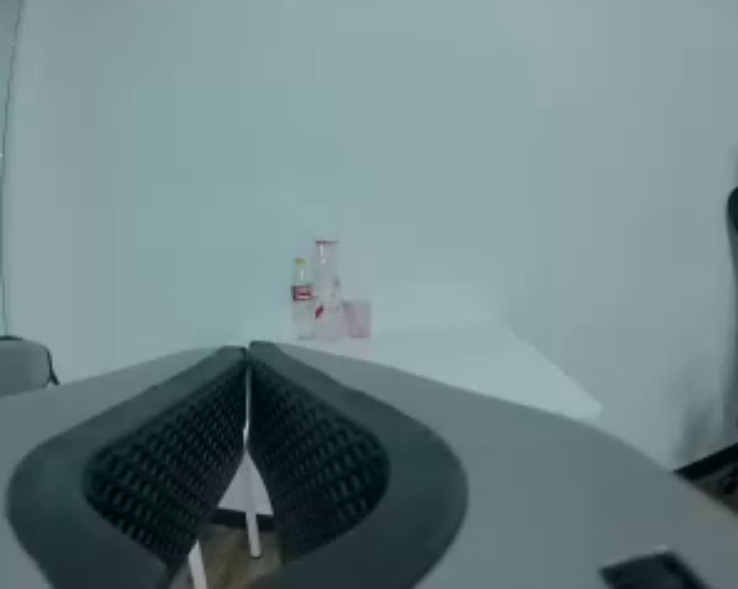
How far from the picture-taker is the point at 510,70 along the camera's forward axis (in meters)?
1.062

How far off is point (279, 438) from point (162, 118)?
1.311m

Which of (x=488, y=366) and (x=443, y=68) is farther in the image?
(x=443, y=68)

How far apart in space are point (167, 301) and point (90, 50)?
1052 mm

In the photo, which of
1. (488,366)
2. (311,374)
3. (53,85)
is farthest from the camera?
(53,85)

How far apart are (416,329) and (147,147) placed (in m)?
1.058

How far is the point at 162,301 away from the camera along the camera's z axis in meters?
1.169

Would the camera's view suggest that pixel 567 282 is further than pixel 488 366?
Yes

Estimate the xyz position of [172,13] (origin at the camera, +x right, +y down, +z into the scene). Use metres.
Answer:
(-0.672, -0.987, 0.960)

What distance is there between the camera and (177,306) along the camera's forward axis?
1172 mm

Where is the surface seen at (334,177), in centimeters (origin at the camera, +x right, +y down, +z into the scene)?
(-9.6, -34.6, 110.5)

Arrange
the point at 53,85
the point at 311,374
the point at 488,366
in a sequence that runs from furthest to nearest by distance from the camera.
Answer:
the point at 53,85, the point at 488,366, the point at 311,374

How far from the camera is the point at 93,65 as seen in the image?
98.3 centimetres

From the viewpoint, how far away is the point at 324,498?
82 mm

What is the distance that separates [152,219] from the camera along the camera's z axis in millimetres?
1113

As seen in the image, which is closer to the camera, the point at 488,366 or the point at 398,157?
the point at 488,366

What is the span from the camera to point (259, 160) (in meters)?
1.085

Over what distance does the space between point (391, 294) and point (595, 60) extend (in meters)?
1.009

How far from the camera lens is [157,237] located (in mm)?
1124

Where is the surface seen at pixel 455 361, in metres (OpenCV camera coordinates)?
(0.191, 0.150, 0.895)

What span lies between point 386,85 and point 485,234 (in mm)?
542

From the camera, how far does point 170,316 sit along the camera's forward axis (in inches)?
46.40

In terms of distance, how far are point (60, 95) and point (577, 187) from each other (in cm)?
191.4
